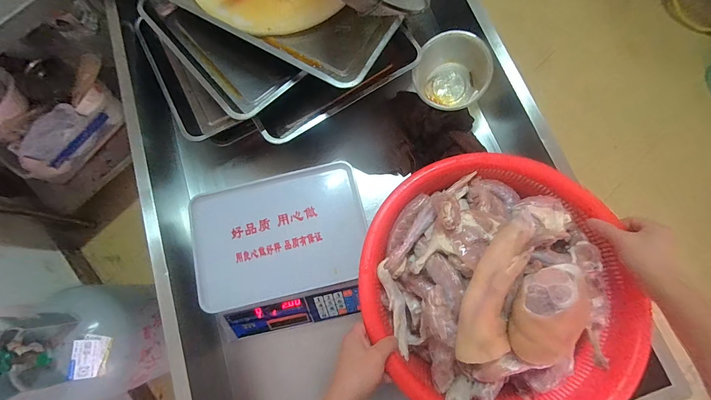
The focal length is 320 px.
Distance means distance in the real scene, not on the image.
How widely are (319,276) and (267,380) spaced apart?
0.916 feet

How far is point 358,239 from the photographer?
1.967 feet

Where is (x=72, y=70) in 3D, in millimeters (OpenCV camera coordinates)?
(-837, -384, 958)

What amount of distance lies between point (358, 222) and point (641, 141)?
1.317 metres

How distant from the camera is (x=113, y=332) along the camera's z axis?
84.1cm

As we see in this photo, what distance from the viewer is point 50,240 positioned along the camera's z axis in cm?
97.9

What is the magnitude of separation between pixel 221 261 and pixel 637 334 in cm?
64.6

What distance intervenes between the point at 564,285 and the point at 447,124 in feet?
1.242

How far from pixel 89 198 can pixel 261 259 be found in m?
0.869

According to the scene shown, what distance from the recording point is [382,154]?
748mm

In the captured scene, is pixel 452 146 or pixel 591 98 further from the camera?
pixel 591 98

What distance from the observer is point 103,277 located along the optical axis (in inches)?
44.27

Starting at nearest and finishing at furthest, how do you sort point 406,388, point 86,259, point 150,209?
point 406,388
point 150,209
point 86,259

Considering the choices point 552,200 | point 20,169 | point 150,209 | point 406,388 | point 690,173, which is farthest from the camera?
point 690,173

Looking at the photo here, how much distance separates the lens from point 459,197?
0.561 m

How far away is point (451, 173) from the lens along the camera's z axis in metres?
0.553

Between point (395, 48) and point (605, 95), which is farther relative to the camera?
point (605, 95)

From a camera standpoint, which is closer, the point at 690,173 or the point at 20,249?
the point at 20,249

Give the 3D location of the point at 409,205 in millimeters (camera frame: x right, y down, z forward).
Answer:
(93, 9, 556)

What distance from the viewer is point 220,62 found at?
652 mm

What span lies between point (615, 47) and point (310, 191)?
4.930 feet

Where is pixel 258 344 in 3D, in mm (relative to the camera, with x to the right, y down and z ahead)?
(-207, 308, 690)

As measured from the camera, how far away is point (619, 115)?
1303 millimetres
